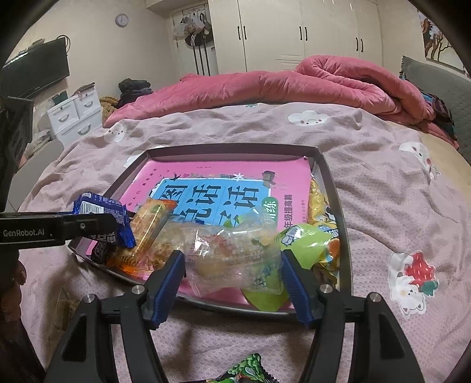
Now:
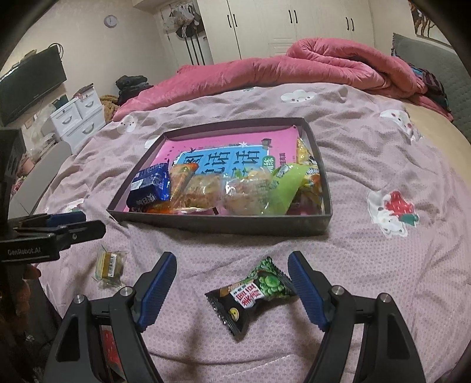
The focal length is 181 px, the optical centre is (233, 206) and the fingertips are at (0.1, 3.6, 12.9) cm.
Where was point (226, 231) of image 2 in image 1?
[204, 307]
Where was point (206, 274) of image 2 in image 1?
[174, 360]
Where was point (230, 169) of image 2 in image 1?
[217, 212]
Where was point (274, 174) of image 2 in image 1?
[278, 238]
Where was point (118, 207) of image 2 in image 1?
[81, 245]
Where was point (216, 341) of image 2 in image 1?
out of view
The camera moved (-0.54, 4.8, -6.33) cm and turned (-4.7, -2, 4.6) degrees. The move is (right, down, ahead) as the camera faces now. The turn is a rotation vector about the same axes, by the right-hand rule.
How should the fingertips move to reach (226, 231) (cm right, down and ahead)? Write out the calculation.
Same point in image 1: (204, 307)
Lens distortion: too large to triangulate
Depth ≈ 20.0 cm
Right of the camera = (x - centre x) * depth / focal length = (226 - 233) * 20.0 / 181 = -0.8 cm
Down from the camera = (y - centre y) * depth / focal length = (231 - 206) * 20.0 / 181 = 2.8 cm
From the fingertips = (right, down, depth) - fingertips = (-0.8, 2.8, 20.0) - (0.1, 3.6, 12.9) = (-0.9, -0.8, 7.1) cm
Between the fingers? no
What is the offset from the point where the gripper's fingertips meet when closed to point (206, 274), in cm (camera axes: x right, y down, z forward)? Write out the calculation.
Same point in image 1: (174, 360)
Lens distortion: too large to triangulate
Depth ≈ 17.6 cm
Right of the camera ≈ -2.8 cm
Down from the camera ≈ 7.1 cm
From the fingertips = (right, down, depth) - fingertips = (-2.8, 7.1, 17.6) - (0.1, 3.6, 12.9) = (-2.9, 3.5, 4.7) cm
Between the fingers? no
